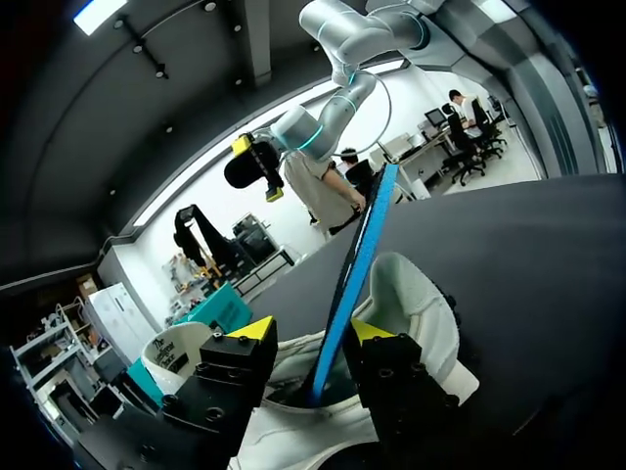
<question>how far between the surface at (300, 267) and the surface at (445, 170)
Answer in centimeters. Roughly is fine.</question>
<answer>393</answer>
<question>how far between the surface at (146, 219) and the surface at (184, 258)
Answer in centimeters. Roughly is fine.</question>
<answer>96</answer>
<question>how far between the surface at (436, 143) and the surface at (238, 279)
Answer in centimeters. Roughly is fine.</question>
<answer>386</answer>
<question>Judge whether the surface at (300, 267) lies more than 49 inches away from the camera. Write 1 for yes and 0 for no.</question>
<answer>0</answer>
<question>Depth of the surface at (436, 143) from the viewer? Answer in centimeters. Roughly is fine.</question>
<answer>281</answer>
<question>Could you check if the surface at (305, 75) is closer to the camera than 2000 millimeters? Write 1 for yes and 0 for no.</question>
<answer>0</answer>
